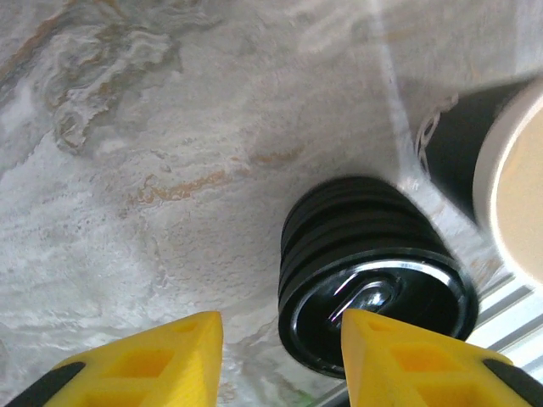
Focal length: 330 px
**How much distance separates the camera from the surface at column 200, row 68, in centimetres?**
Around 20.4 centimetres

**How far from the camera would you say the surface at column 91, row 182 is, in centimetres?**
Around 22.9 centimetres

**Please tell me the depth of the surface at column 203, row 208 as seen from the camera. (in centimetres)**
Around 23.1 centimetres

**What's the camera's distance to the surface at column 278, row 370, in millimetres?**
Around 269 millimetres

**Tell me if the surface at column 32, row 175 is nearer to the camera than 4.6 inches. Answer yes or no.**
No

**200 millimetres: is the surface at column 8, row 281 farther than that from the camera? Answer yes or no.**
Yes

